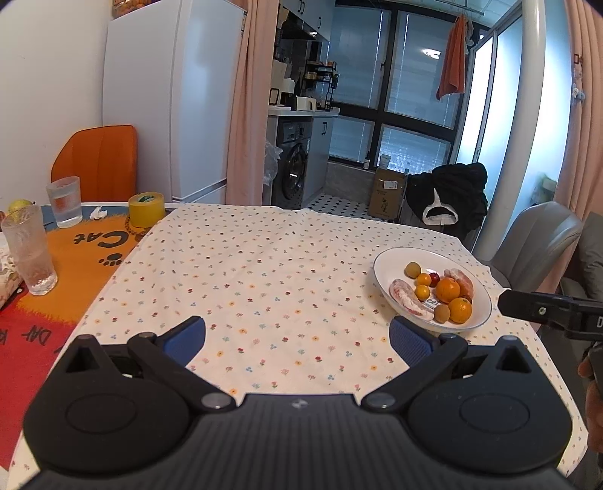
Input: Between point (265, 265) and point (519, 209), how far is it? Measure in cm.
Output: 136.4 centimeters
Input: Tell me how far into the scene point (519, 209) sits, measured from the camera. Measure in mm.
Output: 1090 millimeters
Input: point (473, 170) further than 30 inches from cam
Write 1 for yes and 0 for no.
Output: 1
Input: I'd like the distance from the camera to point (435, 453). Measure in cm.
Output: 3.9 centimeters
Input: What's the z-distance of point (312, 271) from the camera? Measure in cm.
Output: 45.2 centimeters
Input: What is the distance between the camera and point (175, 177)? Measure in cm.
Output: 98.4 centimeters
